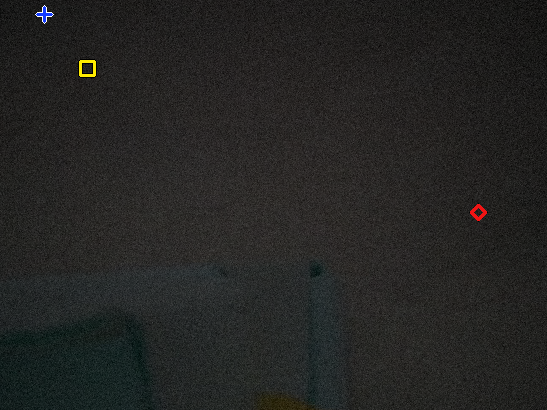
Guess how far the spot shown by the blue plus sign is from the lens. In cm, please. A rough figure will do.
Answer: 27cm
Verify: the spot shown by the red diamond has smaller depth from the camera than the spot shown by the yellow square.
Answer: yes
